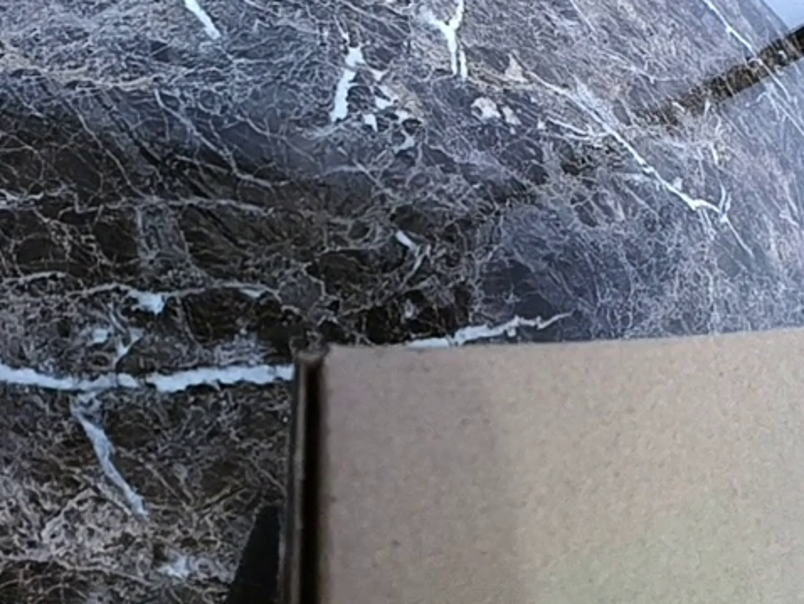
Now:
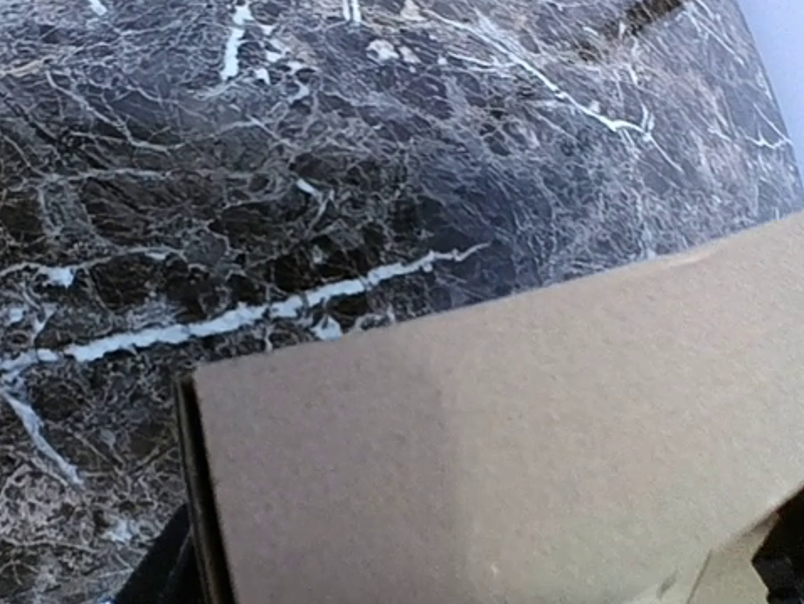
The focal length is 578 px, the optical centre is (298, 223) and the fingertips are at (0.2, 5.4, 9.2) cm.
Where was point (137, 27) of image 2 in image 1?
[249, 57]
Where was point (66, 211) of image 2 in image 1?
[163, 235]
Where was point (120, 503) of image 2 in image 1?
[182, 539]
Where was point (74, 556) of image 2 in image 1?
[127, 586]
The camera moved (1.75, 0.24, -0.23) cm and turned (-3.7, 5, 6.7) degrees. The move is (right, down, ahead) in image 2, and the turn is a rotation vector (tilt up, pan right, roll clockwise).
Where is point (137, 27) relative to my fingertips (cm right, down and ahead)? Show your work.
Same point in image 1: (249, 57)
Lens distortion: too large to triangulate
Estimated depth ≈ 20.6 cm
Right of the camera ≈ -6.2 cm
Down from the camera ≈ -7.5 cm
From the fingertips = (right, down, depth) − fingertips = (-6.2, -7.5, 20.6) − (0.2, 5.4, 9.2) = (-6.4, -12.9, 11.4) cm
Between the fingers? no
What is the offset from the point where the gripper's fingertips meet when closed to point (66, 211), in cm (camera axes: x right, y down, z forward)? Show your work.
Same point in image 1: (163, 235)
Lens distortion: too large to triangulate
Estimated depth ≈ 17.7 cm
Right of the camera ≈ -7.5 cm
Down from the camera ≈ -0.4 cm
From the fingertips = (right, down, depth) − fingertips = (-7.5, -0.4, 17.7) − (0.2, 5.4, 9.2) = (-7.7, -5.8, 8.5) cm
Between the fingers? no
